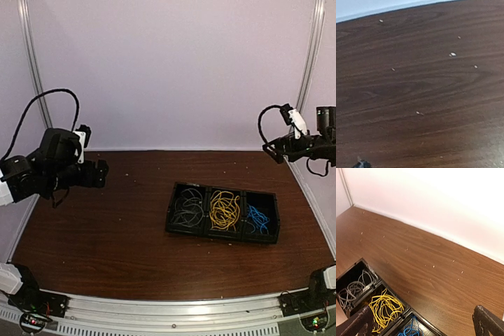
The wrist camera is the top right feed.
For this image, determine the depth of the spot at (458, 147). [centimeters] 34.1
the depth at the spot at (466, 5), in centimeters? 50.1
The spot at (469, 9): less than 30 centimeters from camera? No
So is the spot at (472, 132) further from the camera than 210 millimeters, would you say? Yes
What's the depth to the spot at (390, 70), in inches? 17.5
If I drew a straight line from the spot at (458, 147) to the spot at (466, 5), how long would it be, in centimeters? 34.6
